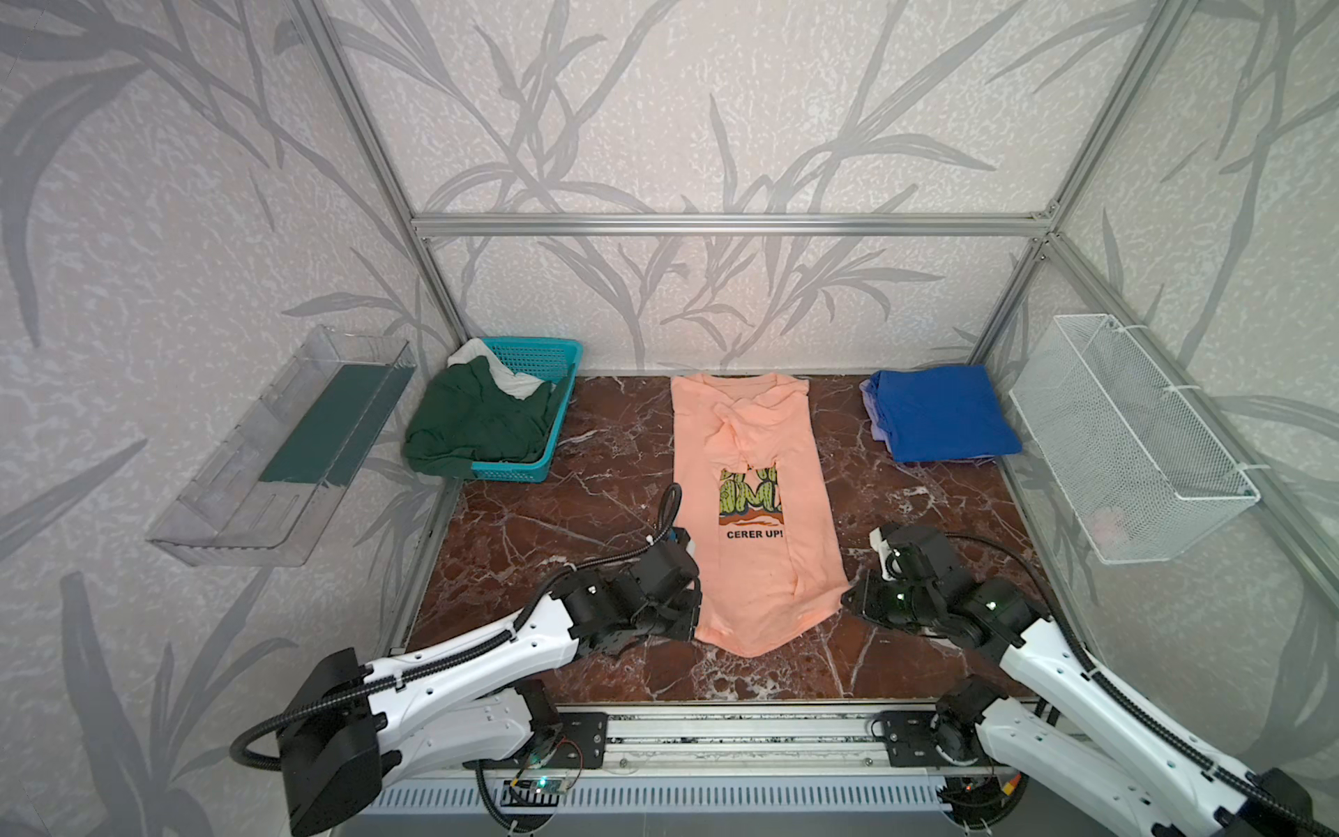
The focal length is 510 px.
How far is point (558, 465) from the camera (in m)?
1.079
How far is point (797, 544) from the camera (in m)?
0.950
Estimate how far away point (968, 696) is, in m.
0.665
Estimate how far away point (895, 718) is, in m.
0.768
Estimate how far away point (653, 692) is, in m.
0.796
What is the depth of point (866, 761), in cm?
73.4
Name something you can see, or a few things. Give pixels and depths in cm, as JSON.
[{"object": "aluminium base rail", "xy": [890, 767], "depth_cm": 73.3}]
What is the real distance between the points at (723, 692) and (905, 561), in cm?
37.2
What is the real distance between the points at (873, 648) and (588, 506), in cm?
57.4
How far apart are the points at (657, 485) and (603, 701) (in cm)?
39.6
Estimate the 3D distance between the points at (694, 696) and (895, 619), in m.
0.334
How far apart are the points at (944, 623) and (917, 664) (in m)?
0.307
